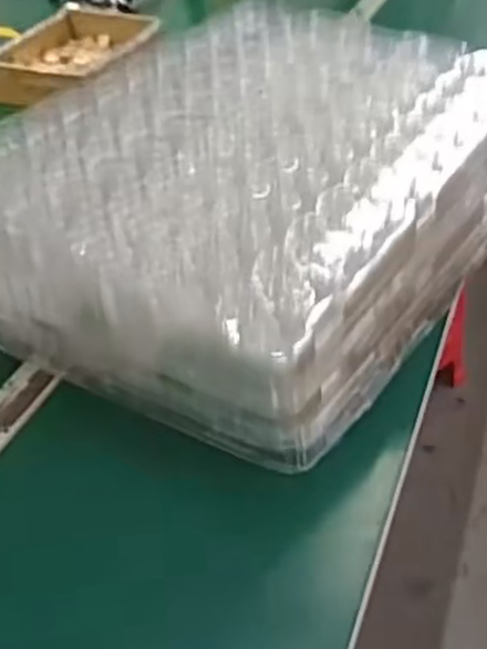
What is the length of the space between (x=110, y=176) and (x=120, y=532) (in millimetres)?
293

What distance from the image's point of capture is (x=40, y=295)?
0.645m

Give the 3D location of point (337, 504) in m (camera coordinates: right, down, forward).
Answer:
(0.072, 0.138, 0.618)

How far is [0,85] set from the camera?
122.7 centimetres

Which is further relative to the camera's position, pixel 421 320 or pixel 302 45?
pixel 302 45

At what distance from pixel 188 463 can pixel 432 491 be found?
0.969 meters

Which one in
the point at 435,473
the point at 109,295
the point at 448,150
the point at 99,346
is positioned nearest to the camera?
the point at 109,295

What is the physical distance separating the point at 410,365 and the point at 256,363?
0.213 metres

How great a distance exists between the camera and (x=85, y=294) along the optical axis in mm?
617

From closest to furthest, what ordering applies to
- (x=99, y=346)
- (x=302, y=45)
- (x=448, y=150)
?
(x=99, y=346) < (x=448, y=150) < (x=302, y=45)

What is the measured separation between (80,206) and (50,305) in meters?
0.083

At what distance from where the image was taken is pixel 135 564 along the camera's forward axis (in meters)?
0.598

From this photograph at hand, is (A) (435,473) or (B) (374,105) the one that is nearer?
(B) (374,105)

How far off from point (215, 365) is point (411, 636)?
0.863 metres

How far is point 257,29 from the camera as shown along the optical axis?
0.922m

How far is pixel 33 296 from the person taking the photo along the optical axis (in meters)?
0.650

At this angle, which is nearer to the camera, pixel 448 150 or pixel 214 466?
pixel 214 466

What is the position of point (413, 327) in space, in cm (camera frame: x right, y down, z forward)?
(15.3, 0.4, 73.7)

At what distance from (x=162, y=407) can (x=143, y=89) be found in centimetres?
32.6

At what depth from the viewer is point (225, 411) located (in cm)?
60.2

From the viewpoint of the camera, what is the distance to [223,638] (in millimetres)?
594

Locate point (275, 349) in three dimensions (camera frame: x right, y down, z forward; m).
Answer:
(0.022, 0.018, 0.575)

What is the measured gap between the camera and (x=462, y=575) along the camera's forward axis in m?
1.429
